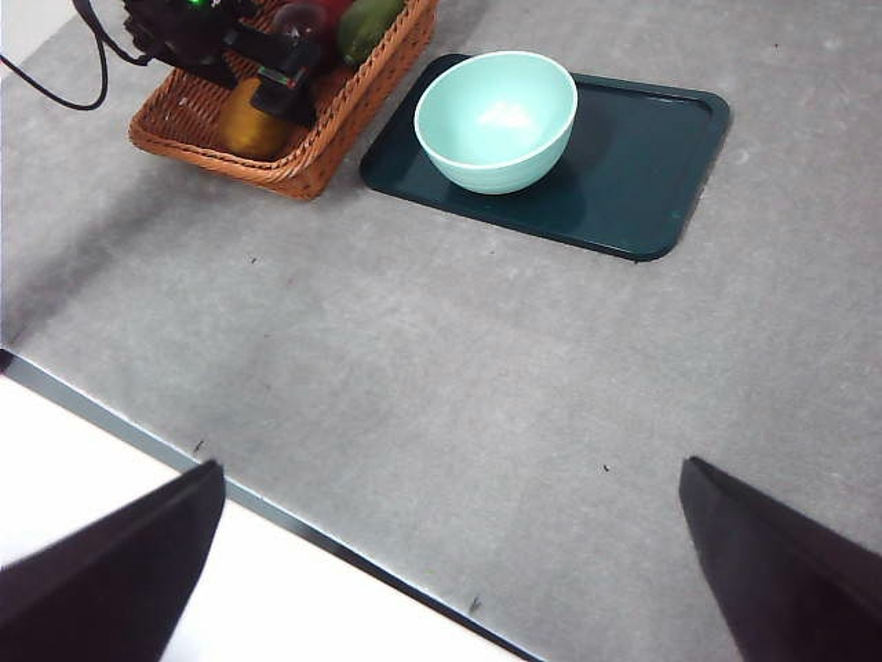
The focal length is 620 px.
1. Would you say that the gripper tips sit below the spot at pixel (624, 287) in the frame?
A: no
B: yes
B
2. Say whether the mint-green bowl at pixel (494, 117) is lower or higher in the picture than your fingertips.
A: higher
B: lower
A
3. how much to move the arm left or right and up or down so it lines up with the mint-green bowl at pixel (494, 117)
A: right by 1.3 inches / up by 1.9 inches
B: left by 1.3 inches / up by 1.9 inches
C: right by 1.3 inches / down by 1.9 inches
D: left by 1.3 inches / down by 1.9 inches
A
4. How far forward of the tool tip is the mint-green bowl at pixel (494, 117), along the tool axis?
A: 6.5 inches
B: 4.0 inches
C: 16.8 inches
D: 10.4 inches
C
